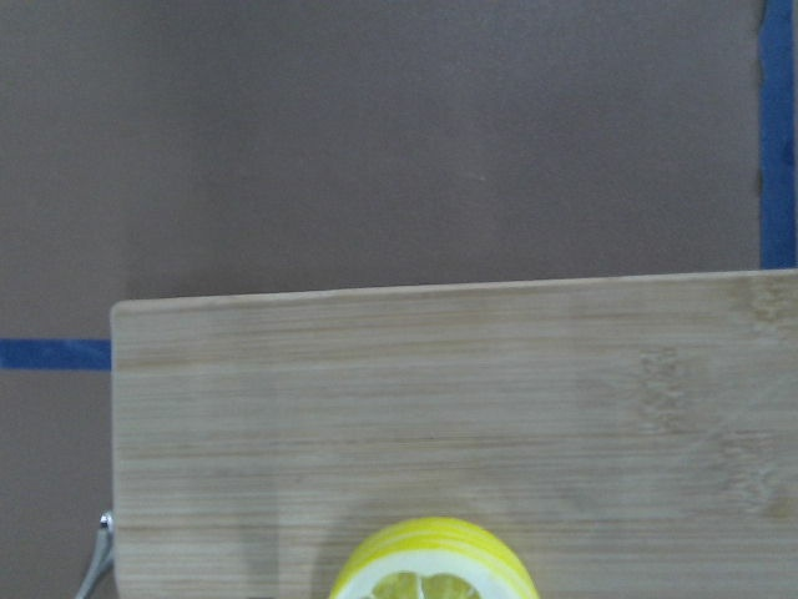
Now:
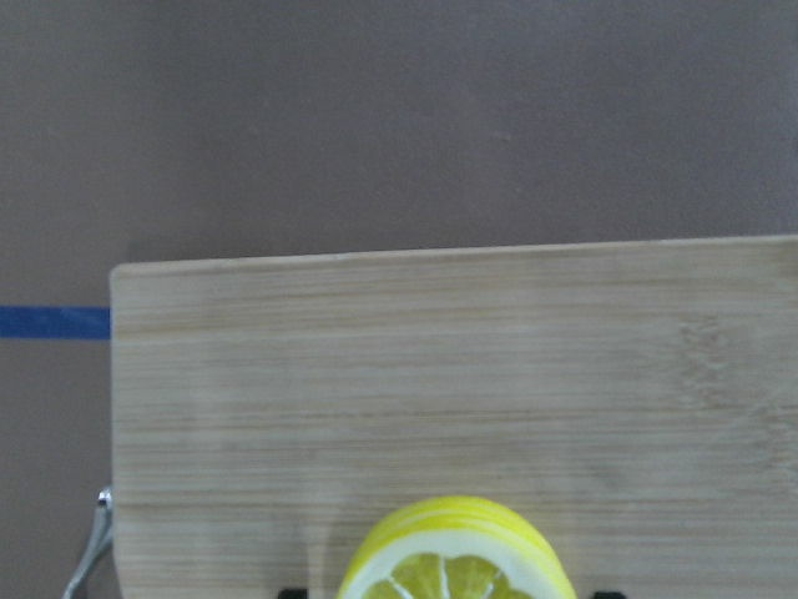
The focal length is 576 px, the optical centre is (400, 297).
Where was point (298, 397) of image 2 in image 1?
[287, 425]
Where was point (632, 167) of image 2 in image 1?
[599, 206]
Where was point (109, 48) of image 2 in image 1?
[108, 95]
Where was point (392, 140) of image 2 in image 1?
[374, 181]
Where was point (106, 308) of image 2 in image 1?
[107, 341]
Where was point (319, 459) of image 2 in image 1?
[307, 484]
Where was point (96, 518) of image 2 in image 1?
[98, 540]
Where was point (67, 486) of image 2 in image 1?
[71, 508]
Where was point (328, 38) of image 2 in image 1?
[314, 85]
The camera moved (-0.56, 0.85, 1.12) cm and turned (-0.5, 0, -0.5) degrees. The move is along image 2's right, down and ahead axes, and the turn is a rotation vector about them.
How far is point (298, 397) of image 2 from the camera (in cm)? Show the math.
Same point in image 1: (287, 425)
Lens distortion: small
With the camera's turn undone = (287, 425) rotated by (0.5, 0, 0.5) degrees = (286, 419)
Parallax in y = 419 − 397 = 22 px
Pixels from centre = 419 − 297 = 122 px
Depth = (focal length × move down − pixels from centre × move ahead) / parallax = (576 × 0.85 − 122 × 1.12) / 22 = (489.6 − 136.64) / 22 = 352.96 / 22 = 16.0 cm
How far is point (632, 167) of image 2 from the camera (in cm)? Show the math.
Same point in image 1: (599, 206)
Lens distortion: small
With the camera's turn undone = (599, 206) rotated by (0.5, 0, 0.5) degrees = (600, 203)
Parallax in y = 203 − 167 = 36 px
Pixels from centre = 203 − 297 = -94 px
Depth = (focal length × move down − pixels from centre × move ahead) / parallax = (576 × 0.85 − (-94) × 1.12) / 36 = (489.6 − (-105.28)) / 36 = 594.88 / 36 = 16.5 cm
